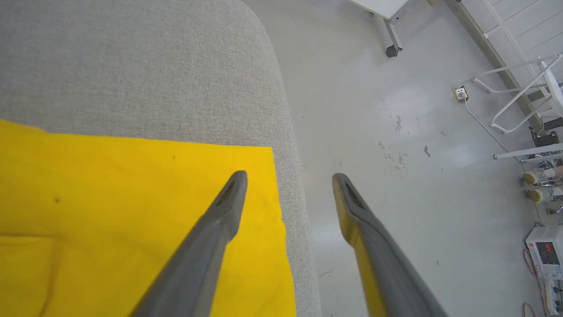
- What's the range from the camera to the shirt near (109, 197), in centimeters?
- That's 12.4 cm.
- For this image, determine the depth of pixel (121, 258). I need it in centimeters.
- Close to 12.2 cm.
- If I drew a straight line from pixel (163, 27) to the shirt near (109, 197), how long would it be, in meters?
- The distance is about 0.182 m.
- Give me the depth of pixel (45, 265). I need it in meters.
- The depth is 0.099 m.
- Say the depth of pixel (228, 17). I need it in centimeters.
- The camera is 28.2 cm from pixel (228, 17).
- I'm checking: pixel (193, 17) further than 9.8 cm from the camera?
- Yes.
